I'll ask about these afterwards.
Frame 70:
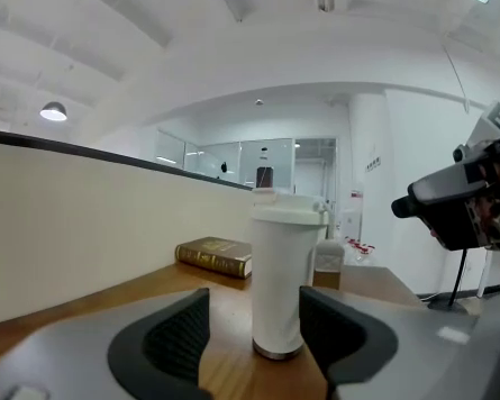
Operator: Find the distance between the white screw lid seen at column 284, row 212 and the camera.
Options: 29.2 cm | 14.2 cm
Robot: 14.2 cm
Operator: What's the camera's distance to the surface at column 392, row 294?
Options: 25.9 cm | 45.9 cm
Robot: 25.9 cm
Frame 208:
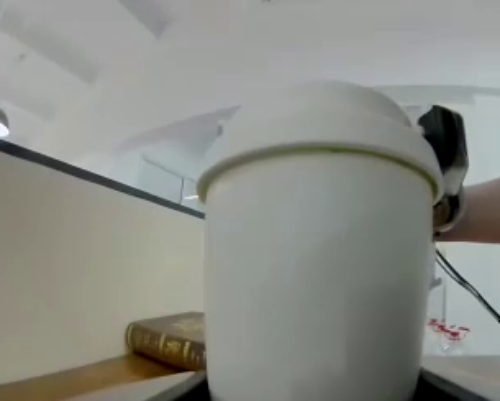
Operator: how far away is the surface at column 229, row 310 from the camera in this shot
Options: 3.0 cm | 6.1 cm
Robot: 6.1 cm
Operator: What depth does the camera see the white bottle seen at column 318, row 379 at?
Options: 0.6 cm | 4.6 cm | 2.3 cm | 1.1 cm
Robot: 4.6 cm
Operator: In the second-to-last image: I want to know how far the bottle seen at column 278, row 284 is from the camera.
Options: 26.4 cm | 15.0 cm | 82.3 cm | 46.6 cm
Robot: 15.0 cm
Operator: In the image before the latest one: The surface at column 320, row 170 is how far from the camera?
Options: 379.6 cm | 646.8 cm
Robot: 379.6 cm
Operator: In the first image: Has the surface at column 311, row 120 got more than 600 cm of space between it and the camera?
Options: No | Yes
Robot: No
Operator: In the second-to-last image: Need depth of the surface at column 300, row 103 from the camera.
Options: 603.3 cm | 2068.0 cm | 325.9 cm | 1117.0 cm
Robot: 325.9 cm
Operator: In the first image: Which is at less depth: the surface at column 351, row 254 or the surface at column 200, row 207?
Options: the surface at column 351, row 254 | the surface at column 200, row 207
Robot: the surface at column 200, row 207
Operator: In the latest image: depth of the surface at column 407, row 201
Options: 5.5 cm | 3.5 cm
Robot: 5.5 cm
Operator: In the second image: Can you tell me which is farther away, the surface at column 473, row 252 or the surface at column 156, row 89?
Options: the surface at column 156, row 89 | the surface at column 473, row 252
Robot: the surface at column 156, row 89
